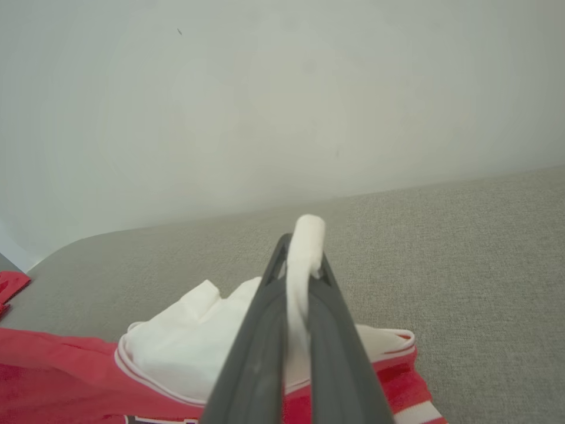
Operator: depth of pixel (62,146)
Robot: Roughly 0.644 m from the viewpoint.
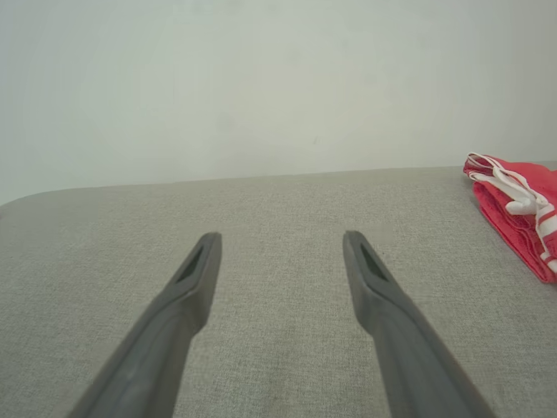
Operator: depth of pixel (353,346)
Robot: Roughly 0.181 m from the viewpoint.
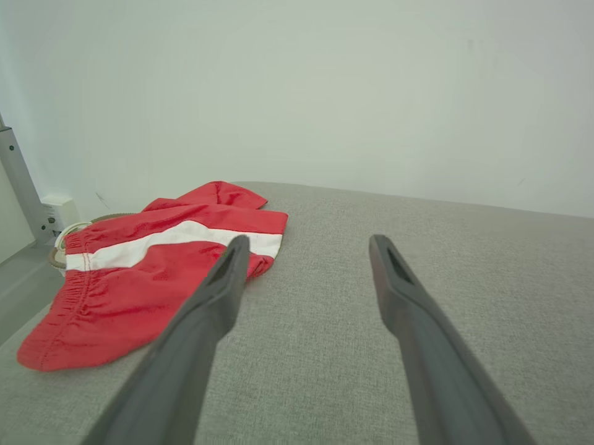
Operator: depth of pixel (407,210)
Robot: Roughly 0.398 m from the viewpoint.
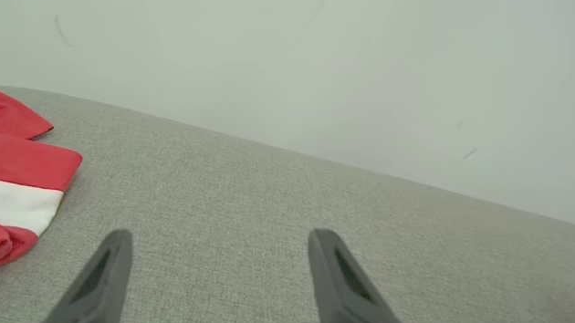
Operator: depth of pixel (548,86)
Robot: Roughly 0.603 m from the viewpoint.
